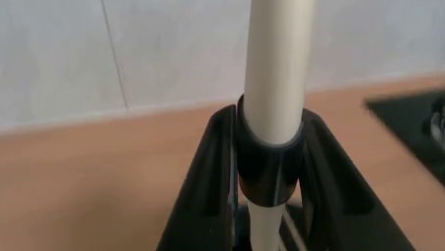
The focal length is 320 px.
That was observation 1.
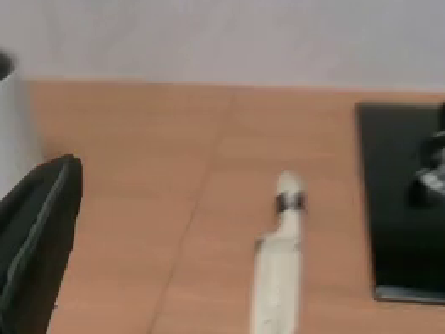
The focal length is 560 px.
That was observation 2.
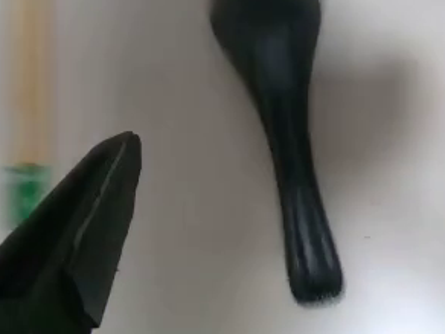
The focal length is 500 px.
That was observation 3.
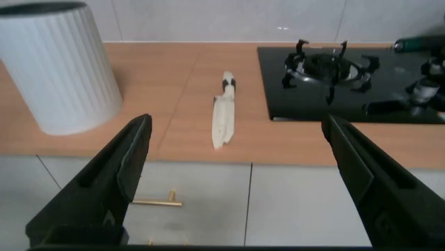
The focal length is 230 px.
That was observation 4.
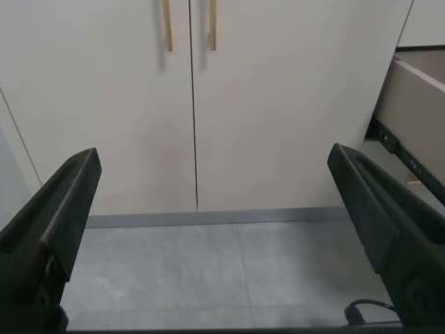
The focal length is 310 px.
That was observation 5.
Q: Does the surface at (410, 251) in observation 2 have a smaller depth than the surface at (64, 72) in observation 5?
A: yes
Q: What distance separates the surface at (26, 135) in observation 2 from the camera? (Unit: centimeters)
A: 50.9cm
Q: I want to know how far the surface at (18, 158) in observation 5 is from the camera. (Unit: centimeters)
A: 72.2cm
